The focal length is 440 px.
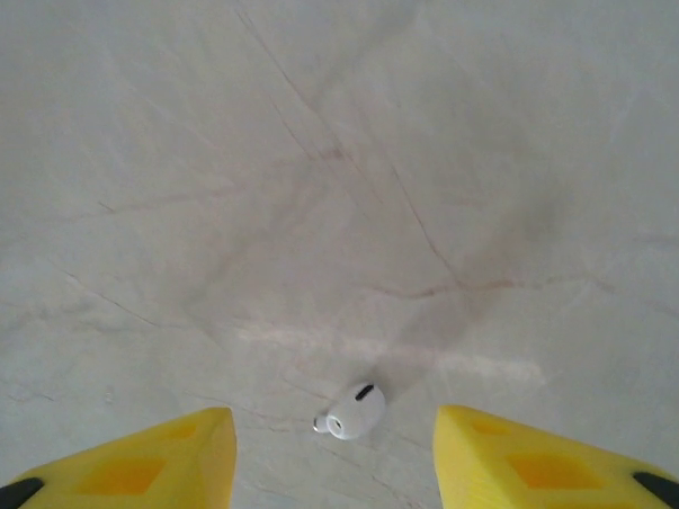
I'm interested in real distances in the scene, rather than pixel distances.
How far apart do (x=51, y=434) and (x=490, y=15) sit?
270 mm

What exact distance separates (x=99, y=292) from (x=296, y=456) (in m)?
0.110

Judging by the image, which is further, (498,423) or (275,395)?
(275,395)

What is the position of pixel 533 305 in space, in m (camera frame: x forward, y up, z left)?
(0.139, -0.016, -0.060)

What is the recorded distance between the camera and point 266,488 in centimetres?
19.2

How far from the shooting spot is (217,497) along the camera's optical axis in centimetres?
8.0

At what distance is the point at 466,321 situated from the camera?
14.6 centimetres

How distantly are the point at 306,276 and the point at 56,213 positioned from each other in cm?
11.2

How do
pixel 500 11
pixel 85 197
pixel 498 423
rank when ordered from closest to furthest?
pixel 498 423
pixel 500 11
pixel 85 197

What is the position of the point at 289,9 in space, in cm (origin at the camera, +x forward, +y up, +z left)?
(13.3, 7.4, 1.5)

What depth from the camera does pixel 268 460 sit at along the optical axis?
187 millimetres

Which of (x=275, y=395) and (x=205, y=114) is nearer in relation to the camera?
(x=205, y=114)

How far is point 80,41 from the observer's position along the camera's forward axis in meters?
0.155

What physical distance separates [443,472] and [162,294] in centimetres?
13.2

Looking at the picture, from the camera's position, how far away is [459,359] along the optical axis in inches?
5.92

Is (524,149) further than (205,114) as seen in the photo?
No

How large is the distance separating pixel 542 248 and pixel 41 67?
18.8 cm

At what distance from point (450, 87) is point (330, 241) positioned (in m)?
0.060

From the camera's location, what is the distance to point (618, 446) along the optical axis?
14.4cm

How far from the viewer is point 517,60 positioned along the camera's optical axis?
0.121 m

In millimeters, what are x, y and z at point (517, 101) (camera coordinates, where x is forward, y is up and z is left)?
(124, 42, -49)

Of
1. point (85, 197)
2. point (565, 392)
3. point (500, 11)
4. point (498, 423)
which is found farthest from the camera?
point (85, 197)

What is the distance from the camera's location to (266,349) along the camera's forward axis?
17.1 cm
